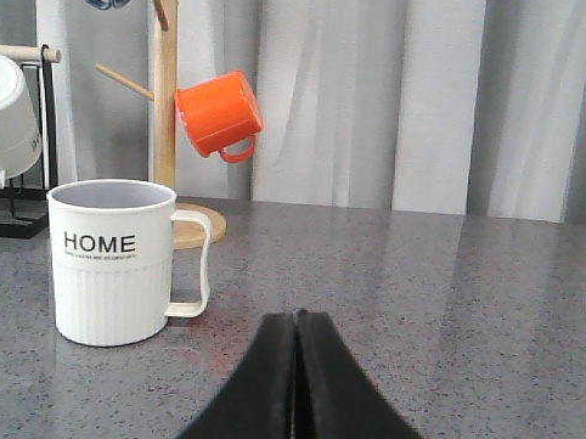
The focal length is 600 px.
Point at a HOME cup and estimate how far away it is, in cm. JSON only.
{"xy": [108, 225], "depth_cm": 37.2}
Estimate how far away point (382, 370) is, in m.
0.396
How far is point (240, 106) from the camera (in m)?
0.581
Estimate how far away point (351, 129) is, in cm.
75.3
